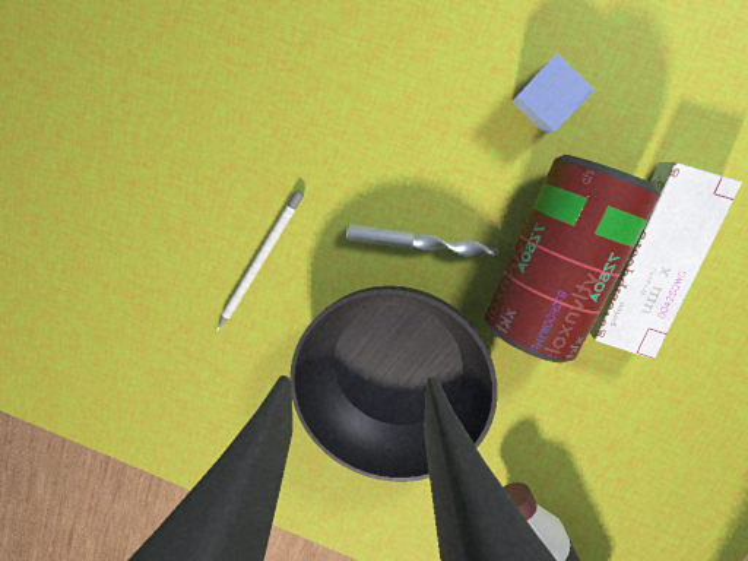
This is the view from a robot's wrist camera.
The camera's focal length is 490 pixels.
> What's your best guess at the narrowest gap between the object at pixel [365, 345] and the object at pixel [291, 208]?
6.6 centimeters.
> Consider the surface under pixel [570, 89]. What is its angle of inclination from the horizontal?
0 deg.
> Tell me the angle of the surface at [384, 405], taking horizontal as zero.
0 deg.
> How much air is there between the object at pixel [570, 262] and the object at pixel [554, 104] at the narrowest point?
1.5 centimeters.
